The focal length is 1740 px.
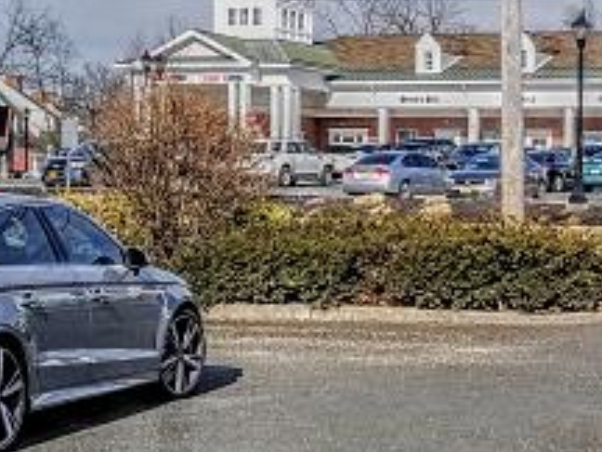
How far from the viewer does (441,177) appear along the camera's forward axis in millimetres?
54878

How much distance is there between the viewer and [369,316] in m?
17.2

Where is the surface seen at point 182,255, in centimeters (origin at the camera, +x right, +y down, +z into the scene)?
(-121, 31, 1814)

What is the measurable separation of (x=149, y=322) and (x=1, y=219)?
5.29 feet

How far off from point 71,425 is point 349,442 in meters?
1.98

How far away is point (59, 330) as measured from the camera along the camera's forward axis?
10.4 meters

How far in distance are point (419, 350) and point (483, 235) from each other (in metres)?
3.00

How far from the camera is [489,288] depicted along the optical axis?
17.3 m

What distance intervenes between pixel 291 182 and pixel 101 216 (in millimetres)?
41978

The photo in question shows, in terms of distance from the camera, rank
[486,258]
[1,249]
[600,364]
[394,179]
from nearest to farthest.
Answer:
[1,249] < [600,364] < [486,258] < [394,179]

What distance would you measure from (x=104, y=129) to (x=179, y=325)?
837 cm

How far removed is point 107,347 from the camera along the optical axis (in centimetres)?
1102

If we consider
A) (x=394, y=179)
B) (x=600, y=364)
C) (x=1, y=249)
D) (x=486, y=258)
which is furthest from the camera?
(x=394, y=179)

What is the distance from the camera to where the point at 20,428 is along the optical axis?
9.96 metres

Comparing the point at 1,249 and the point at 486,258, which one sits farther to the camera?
the point at 486,258

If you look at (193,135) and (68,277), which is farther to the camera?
(193,135)

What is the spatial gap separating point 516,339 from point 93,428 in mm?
5840

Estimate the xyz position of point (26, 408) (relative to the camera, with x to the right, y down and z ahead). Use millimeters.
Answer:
(-1554, 1040, 10026)

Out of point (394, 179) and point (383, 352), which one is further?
point (394, 179)

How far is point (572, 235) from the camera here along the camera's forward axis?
1775 cm

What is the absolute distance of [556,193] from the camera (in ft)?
181

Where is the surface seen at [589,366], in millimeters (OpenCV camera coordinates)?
(2244, 1094, 13422)

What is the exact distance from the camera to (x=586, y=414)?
35.9ft
